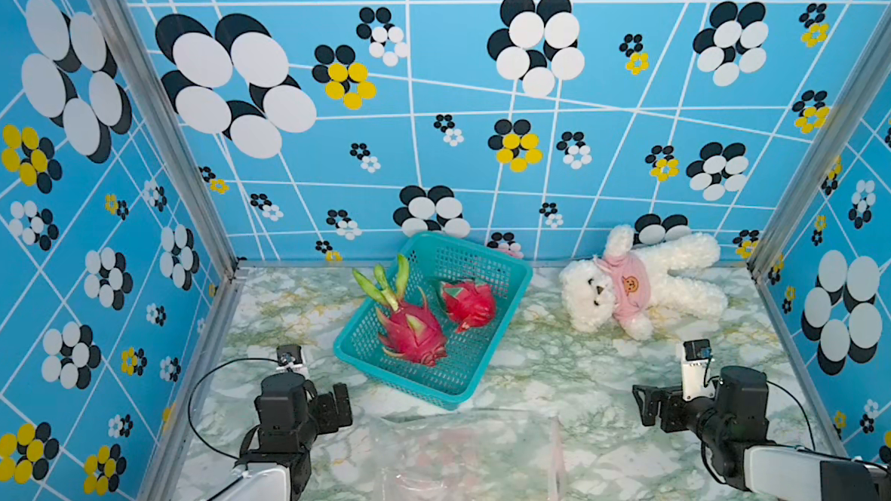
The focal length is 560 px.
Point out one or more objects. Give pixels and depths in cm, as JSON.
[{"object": "white teddy bear pink shirt", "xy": [631, 279], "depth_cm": 107.8}]
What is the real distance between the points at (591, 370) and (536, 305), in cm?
18.8
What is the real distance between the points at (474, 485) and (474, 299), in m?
0.34
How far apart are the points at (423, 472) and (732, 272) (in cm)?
80.0
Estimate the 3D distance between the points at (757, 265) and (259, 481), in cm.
112.1
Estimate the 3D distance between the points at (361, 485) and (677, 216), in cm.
83.4
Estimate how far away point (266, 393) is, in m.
0.70
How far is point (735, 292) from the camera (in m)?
1.18
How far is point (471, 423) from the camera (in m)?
0.97
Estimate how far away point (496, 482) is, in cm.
91.8
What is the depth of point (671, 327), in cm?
113.1
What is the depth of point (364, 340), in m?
1.03
